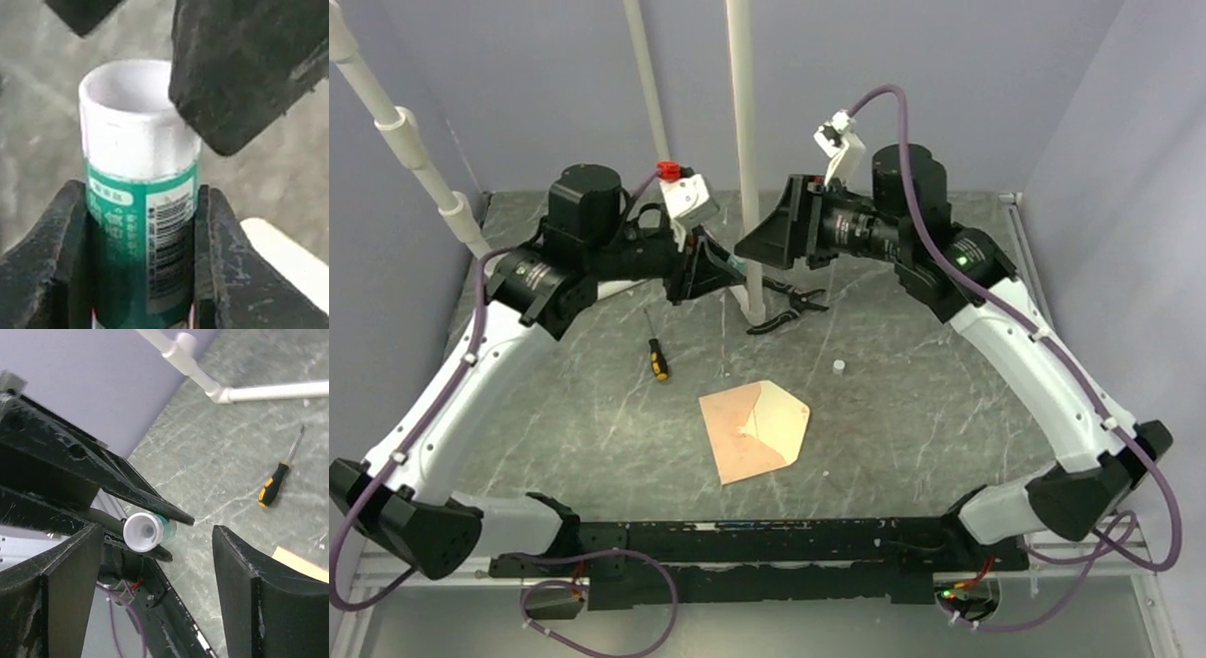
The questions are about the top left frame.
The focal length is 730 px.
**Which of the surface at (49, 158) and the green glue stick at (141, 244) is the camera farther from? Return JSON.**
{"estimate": "surface at (49, 158)"}

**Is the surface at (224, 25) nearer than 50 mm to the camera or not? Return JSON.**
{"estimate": false}

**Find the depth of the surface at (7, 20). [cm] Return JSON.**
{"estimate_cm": 56.8}

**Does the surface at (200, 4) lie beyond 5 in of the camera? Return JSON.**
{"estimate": false}

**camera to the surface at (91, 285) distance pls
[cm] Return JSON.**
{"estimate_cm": 9.3}

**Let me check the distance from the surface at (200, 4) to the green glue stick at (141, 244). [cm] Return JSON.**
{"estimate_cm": 4.0}

